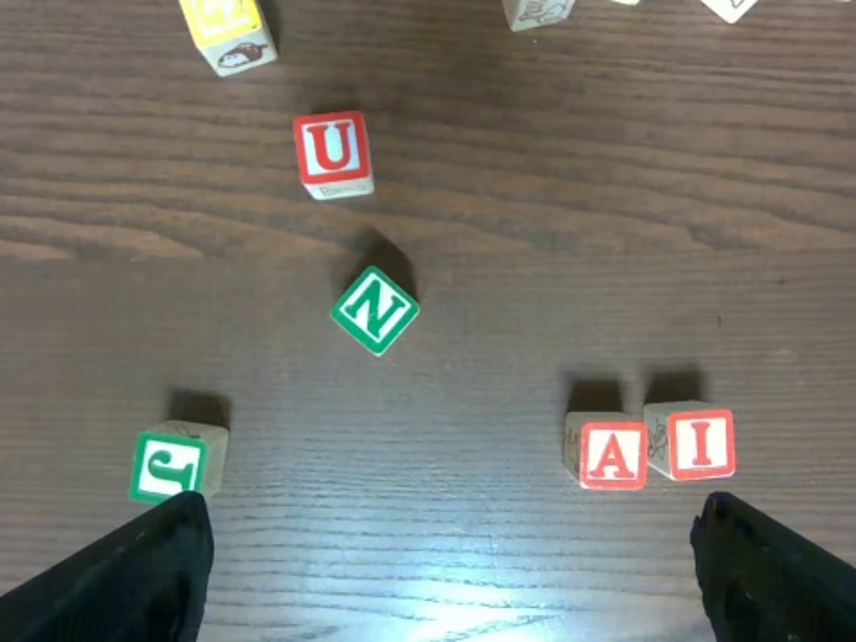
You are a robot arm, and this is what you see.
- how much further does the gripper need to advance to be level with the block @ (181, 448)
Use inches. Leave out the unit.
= 5.0
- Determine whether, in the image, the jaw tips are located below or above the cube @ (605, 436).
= below
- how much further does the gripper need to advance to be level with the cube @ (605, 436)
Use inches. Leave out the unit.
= 5.4
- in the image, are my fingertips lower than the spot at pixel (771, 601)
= no
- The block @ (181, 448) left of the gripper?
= yes
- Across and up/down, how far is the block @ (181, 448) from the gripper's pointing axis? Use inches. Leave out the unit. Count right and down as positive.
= (-4.5, 3.4)
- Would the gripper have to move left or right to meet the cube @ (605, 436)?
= right
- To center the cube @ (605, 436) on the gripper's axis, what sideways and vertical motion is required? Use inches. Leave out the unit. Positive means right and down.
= (2.7, 3.4)
